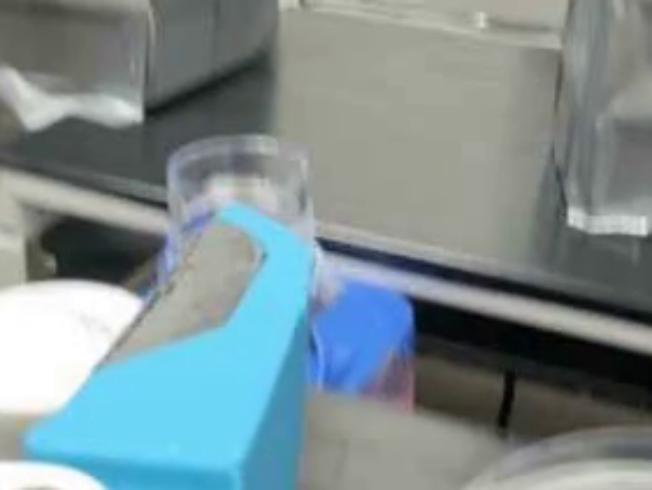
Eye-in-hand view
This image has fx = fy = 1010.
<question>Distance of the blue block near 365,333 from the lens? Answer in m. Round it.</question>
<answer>About 0.26 m.</answer>
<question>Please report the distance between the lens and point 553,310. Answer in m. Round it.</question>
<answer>Estimated at 0.27 m.</answer>
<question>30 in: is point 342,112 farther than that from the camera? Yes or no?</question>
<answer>no</answer>
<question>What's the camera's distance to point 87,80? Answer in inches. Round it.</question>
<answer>Approximately 14 in.</answer>
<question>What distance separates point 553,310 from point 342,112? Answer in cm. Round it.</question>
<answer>approx 14 cm</answer>
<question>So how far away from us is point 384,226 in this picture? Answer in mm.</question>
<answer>Point 384,226 sits about 294 mm away.</answer>
